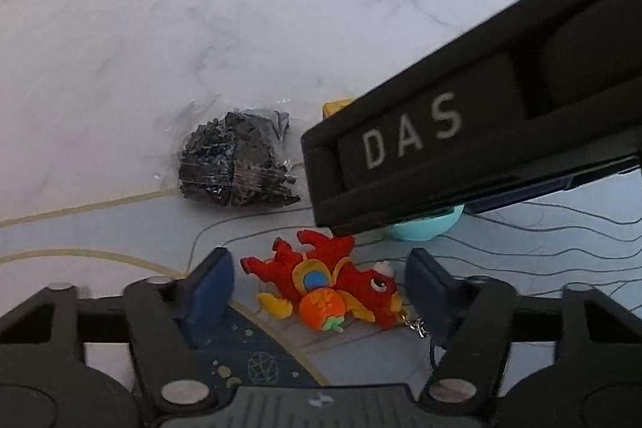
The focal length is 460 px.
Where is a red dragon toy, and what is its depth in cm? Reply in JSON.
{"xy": [319, 280], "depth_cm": 14.9}
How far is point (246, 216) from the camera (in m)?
0.185
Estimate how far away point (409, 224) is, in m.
0.160
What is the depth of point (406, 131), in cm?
6.8
